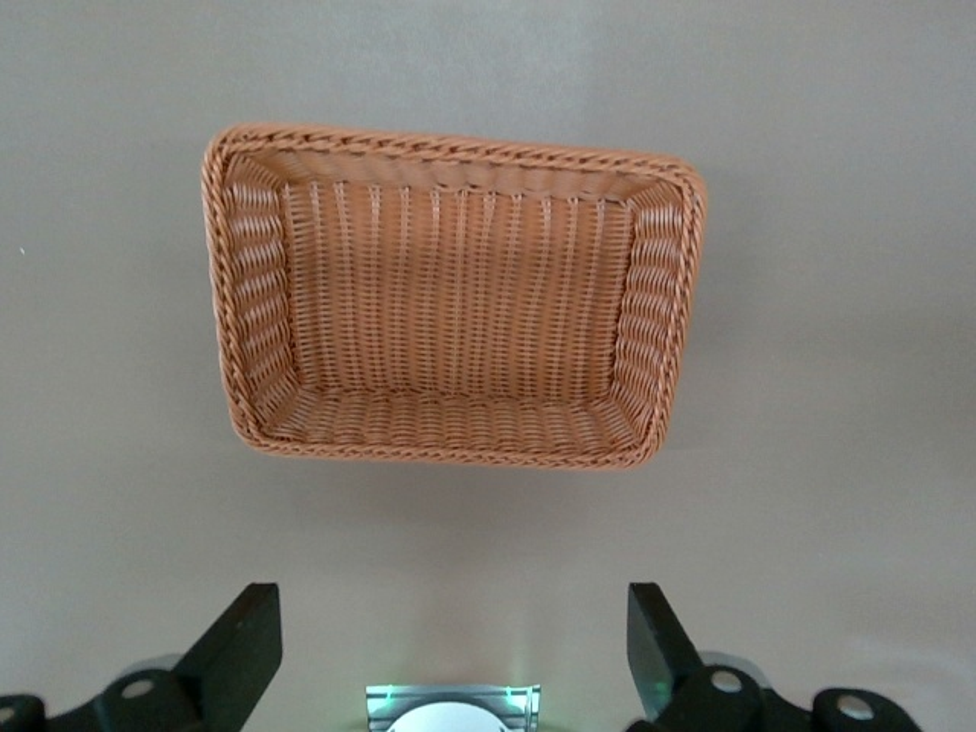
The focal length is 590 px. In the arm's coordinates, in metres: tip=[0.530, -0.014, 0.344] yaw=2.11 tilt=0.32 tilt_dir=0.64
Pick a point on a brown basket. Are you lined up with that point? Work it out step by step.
Brown basket: pixel (432, 298)
Spot straight below the gripper: (463, 282)
Offset right in the picture ≈ -0.026 m
Offset up in the picture ≈ -0.012 m
Picture right, in the arm's axes = (cos(yaw), sin(yaw)) = (cos(2.11), sin(2.11)) = (-0.513, 0.858)
Picture up, in the arm's axes = (-sin(yaw), cos(yaw)) = (-0.858, -0.513)
Move = offset right × picture right + offset up × picture up = -0.026 × (-0.513, 0.858) + (-0.012) × (-0.858, -0.513) = (0.024, -0.016) m
Target = tip + move = (0.530, -0.014) + (0.024, -0.016) = (0.554, -0.030) m
Length of the move = √(0.024² + (-0.016)²) = 0.029 m
Lined up (within 0.02 m)? 0.029 ≥ 0.02, so no
